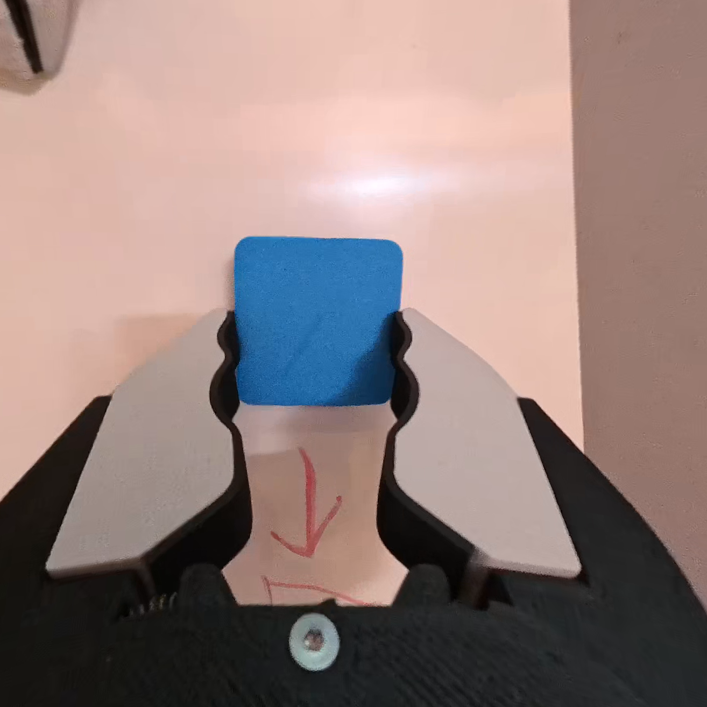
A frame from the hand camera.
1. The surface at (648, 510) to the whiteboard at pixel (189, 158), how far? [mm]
About 216 millimeters.
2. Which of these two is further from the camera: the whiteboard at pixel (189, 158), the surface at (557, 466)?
The whiteboard at pixel (189, 158).
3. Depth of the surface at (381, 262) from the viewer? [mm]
About 128 millimeters.
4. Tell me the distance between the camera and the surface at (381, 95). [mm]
About 140 millimeters.
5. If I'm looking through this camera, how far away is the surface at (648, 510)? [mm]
About 186 millimeters.
